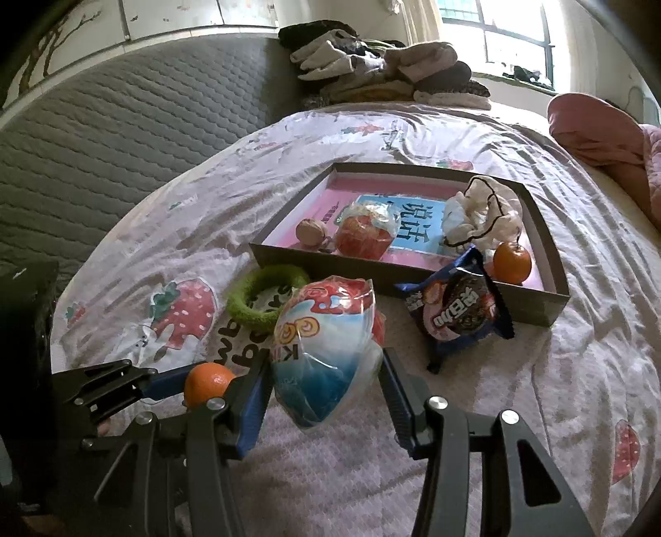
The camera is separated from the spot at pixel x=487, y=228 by 19cm.
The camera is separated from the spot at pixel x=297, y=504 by 11cm.
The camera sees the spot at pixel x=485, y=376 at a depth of 14cm.
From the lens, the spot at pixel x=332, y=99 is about 106cm away.
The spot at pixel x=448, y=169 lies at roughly 31cm from the camera.
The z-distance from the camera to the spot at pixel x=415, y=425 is 7cm.
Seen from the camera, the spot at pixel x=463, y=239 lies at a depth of 20cm.
